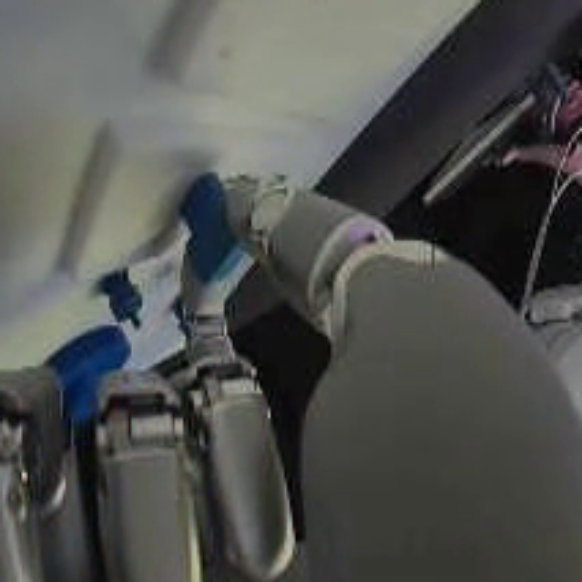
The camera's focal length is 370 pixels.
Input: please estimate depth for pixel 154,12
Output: 2.8 in.
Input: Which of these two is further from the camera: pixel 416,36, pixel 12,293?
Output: Pixel 416,36.
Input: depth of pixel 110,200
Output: 3.9 in.
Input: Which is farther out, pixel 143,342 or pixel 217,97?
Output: Pixel 143,342.
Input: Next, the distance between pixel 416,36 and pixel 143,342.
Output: 8.8 in.
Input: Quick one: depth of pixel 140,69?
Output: 3.2 in.
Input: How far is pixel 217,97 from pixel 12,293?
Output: 3.3 in.
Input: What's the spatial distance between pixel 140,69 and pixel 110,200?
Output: 1.3 in.
